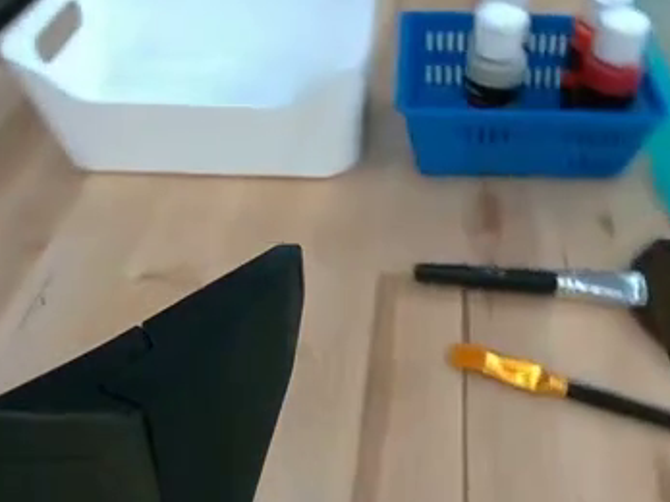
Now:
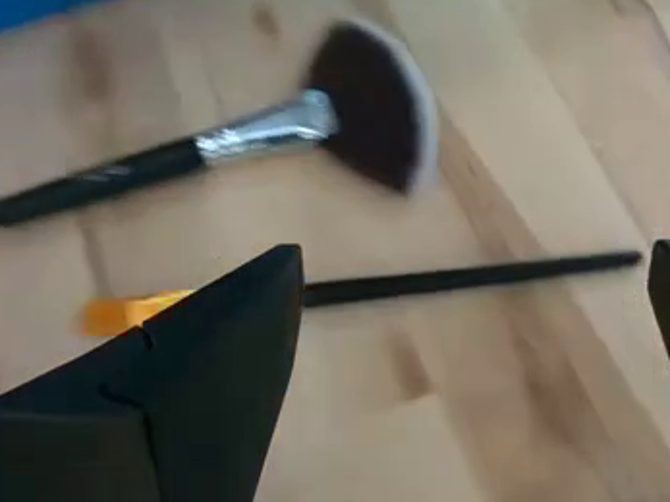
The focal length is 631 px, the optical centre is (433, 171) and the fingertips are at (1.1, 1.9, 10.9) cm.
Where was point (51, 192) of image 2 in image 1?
[456, 270]
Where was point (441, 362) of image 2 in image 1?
out of view
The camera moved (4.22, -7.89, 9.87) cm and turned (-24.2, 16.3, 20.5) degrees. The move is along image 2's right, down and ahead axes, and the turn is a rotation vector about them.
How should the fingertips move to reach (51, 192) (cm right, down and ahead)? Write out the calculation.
In image 1: (456, 270)
Lens distortion: small
Corrected for the turn = (456, 270) rotated by (24.2, -16.3, -20.5) degrees = (258, 20)
Parallax in x = 258 - 51 = 207 px
Pixels from centre = 258 - 433 = -175 px
Depth = (focal length * move right - pixels from centre * move ahead) / parallax = (631 * 4.22 - (-175) * 9.87) / 207 = (2662.82 - (-1727.25)) / 207 = 4390.07 / 207 = 21.2 cm
Right of the camera ~ -13.0 cm
Down from the camera ~ 0.7 cm
Offset = (right, down, depth) - fingertips = (-13.0, 0.7, 21.2) - (1.1, 1.9, 10.9) = (-14.1, -1.2, 10.3) cm
Would the fingertips close on that exact spot? no
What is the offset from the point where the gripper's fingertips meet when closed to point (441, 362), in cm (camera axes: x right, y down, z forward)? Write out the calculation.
In image 1: out of view, so can't triangulate
Estimated depth ~ 19.9 cm
Right of the camera = (x - centre x) * depth / focal length = (441 - 433) * 19.9 / 631 = 0.3 cm
Down from the camera = (y - centre y) * depth / focal length = (362 - 171) * 19.9 / 631 = 6.0 cm
Offset = (right, down, depth) - fingertips = (0.3, 6.0, 19.9) - (1.1, 1.9, 10.9) = (-0.8, 4.1, 9.0) cm
Would the fingertips close on that exact spot? no
